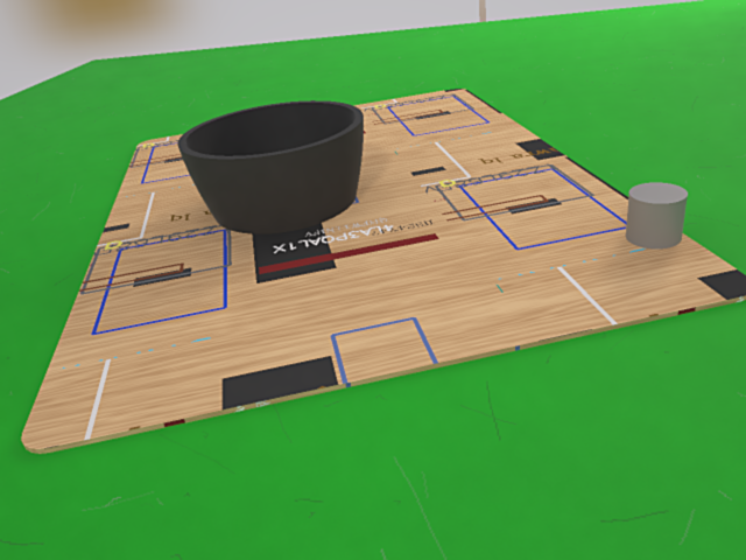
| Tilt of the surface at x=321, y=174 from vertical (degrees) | 11 |
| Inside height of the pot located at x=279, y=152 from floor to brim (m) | 0.04 |
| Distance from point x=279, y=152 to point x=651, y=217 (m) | 0.19 |
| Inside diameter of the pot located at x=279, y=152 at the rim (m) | 0.10 |
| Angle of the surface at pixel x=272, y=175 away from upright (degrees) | 9 |
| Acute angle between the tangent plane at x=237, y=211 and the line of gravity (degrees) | 15 |
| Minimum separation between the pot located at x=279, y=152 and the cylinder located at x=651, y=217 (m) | 0.15 |
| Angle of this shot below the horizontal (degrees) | 29 |
